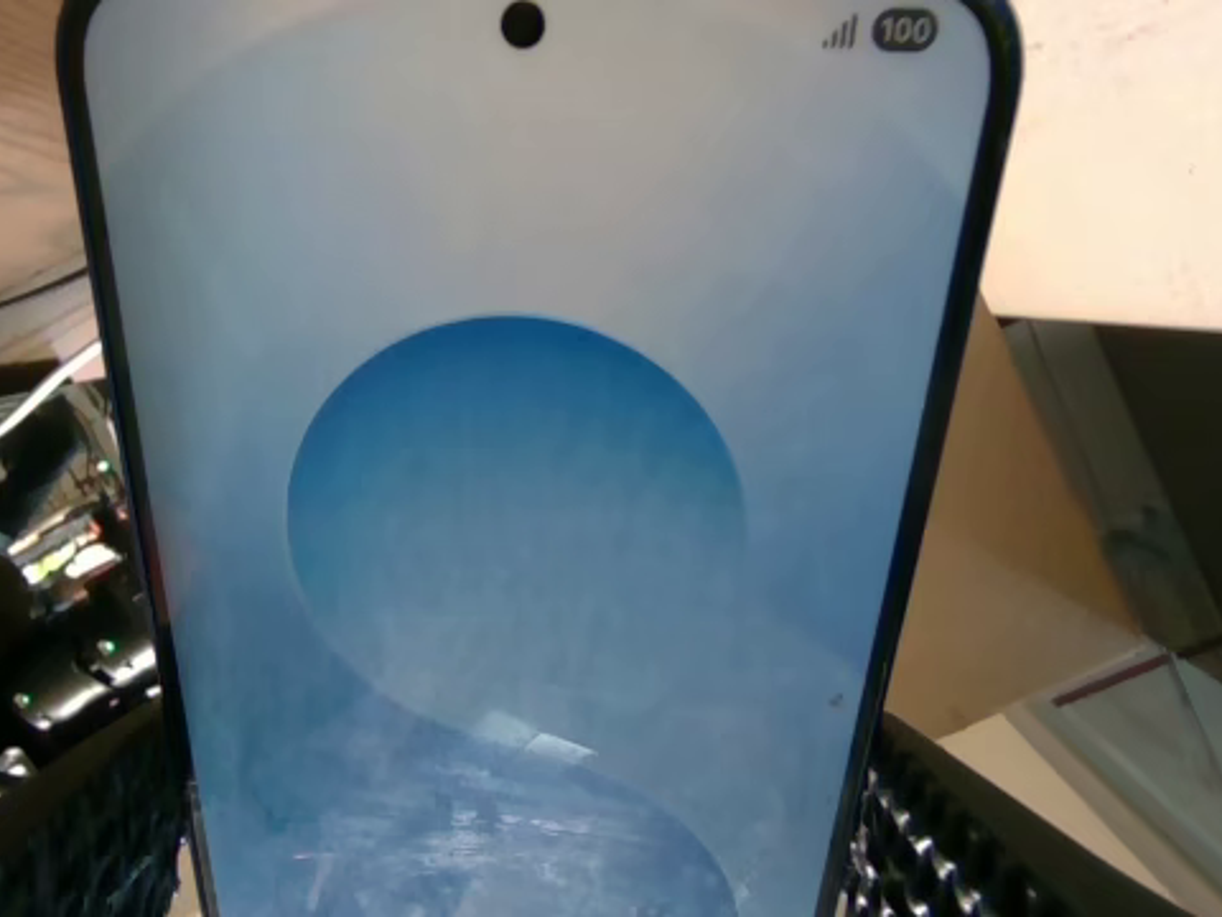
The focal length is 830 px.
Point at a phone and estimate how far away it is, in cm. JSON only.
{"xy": [535, 253], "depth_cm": 6.8}
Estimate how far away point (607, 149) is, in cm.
6.6
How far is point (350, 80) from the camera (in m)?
0.064
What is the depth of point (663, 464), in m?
0.074
